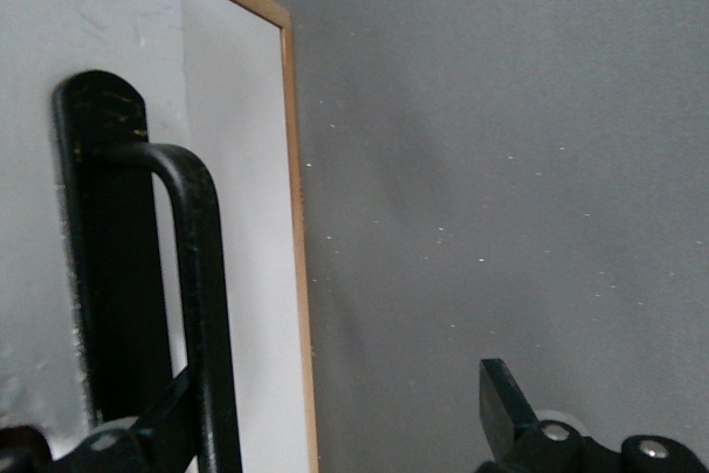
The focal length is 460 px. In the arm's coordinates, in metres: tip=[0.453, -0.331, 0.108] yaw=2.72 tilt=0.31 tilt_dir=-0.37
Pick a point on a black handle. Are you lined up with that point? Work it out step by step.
Black handle: at (199, 286)
Spot straight below the gripper: (418, 302)
Gap right in the picture ≈ -0.025 m
Gap up in the picture ≈ 0.049 m
Picture right, in the arm's axes = (cos(yaw), sin(yaw)) = (cos(2.72), sin(2.72)) = (-0.912, 0.409)
Picture up, in the arm's axes = (-sin(yaw), cos(yaw)) = (-0.409, -0.912)
Move = gap right × picture right + gap up × picture up = -0.025 × (-0.912, 0.409) + 0.049 × (-0.409, -0.912) = (0.003, -0.055) m
Goal = tip + move = (0.453, -0.331) + (0.003, -0.055) = (0.456, -0.386) m
Distance to move = √(0.003² + (-0.055)²) = 0.055 m
Lined up (within 0.02 m)? 0.055 ≥ 0.02, so no
